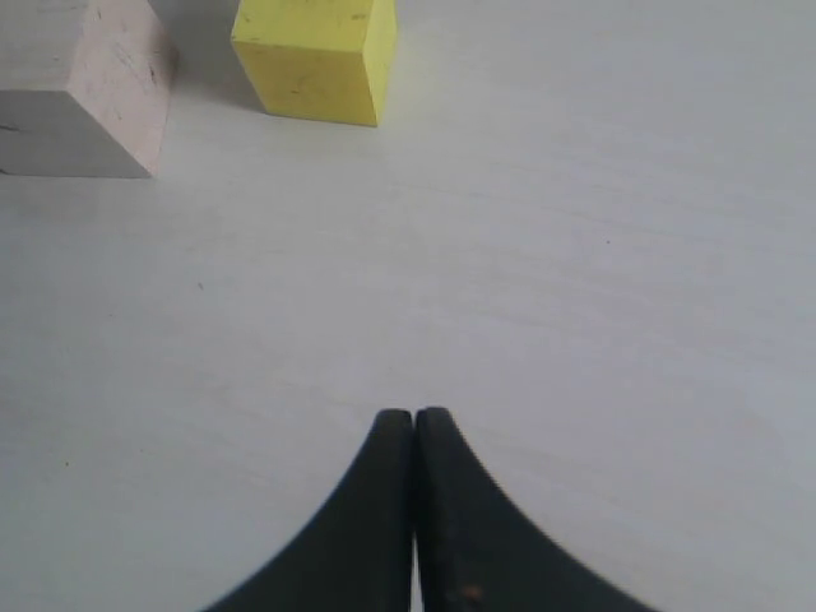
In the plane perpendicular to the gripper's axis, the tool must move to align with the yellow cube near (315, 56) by 1.6 inches to the left and 2.7 inches up.
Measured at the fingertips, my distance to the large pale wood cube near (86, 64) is 9.2 inches.
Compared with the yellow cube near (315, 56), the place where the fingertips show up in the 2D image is lower.
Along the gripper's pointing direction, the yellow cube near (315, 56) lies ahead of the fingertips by 7.7 inches.
